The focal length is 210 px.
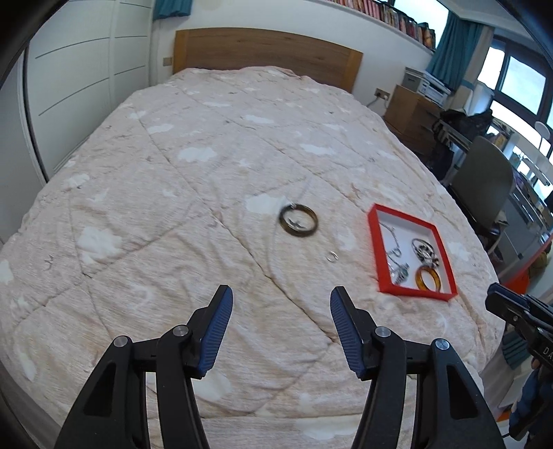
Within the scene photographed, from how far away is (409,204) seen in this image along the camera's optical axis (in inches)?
20.98

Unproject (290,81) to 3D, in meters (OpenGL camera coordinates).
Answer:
(0.057, 1.018, -1.141)

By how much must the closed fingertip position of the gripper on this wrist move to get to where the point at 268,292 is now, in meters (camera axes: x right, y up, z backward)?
(-0.019, -0.049, -0.174)

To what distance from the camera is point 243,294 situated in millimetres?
296

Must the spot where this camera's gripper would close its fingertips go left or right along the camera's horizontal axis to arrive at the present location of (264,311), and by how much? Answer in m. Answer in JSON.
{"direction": "left", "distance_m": 0.024}

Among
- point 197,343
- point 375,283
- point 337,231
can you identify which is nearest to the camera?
point 197,343

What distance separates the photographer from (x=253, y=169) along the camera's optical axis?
483mm

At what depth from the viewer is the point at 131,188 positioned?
1.200 ft

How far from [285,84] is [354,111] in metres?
0.466

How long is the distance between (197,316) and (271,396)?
8.31 inches

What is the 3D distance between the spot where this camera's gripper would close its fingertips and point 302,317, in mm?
182

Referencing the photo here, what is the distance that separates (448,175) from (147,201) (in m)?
2.197

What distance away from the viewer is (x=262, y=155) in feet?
1.756

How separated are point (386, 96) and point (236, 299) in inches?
86.22

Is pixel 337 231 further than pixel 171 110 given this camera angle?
No

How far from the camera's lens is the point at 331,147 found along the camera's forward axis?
0.671 meters

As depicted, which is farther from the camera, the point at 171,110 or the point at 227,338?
the point at 171,110

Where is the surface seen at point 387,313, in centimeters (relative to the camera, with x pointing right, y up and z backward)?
(17.3, -12.7, -30.1)

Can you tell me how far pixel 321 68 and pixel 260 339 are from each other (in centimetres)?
189.0

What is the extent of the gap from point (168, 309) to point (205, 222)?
162 millimetres

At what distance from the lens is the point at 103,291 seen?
0.235m

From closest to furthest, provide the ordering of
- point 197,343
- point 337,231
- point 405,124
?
1. point 197,343
2. point 337,231
3. point 405,124

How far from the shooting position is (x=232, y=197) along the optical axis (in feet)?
1.341

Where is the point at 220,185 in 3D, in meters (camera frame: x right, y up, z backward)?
(-0.128, 0.104, -0.424)

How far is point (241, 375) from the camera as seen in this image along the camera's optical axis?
0.725 ft

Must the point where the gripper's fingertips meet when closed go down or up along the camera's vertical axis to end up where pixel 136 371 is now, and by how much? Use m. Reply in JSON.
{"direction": "down", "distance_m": 0.017}

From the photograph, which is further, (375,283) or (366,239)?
(366,239)
